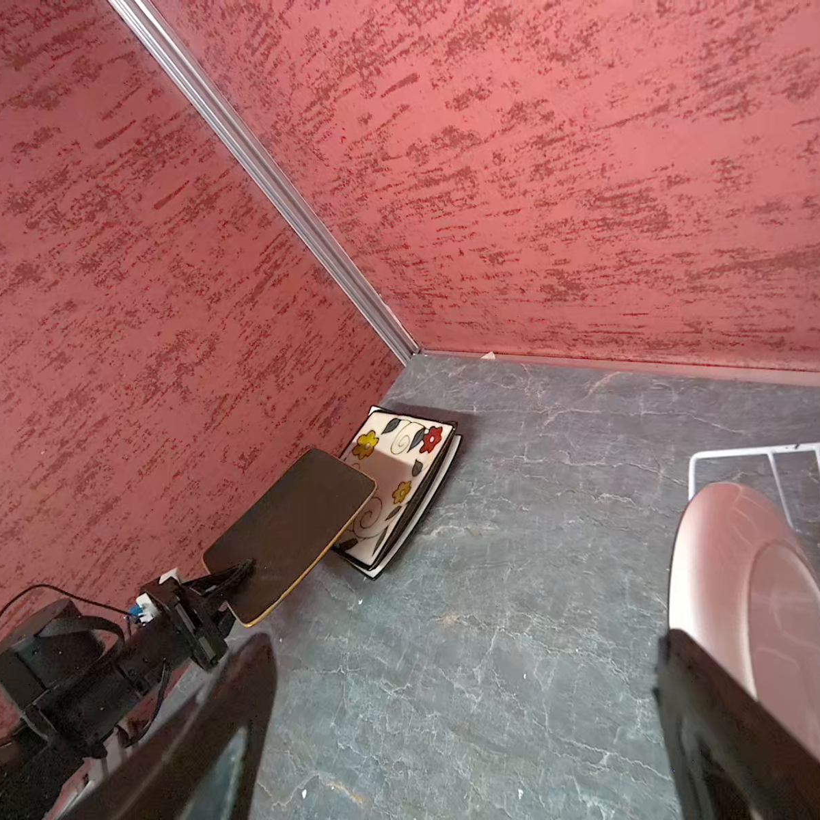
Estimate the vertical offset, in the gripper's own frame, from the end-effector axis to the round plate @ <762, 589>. 9.4 cm down
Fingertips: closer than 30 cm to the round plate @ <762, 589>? yep
